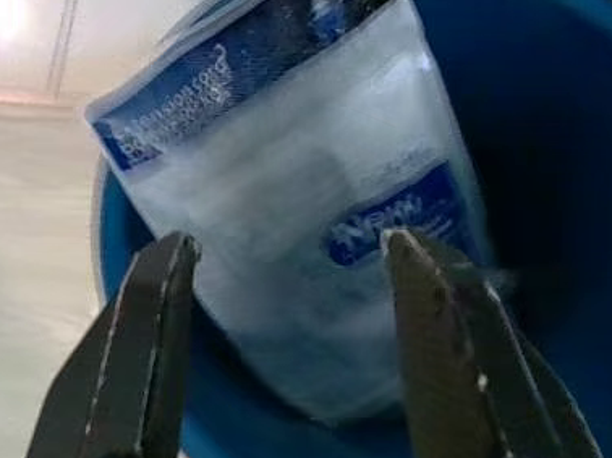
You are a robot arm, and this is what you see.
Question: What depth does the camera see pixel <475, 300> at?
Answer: 8.5 centimetres.

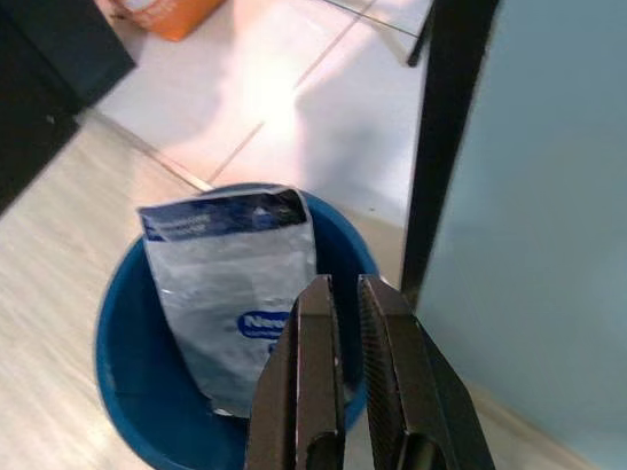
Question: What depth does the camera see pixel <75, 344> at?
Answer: 75.4 centimetres.

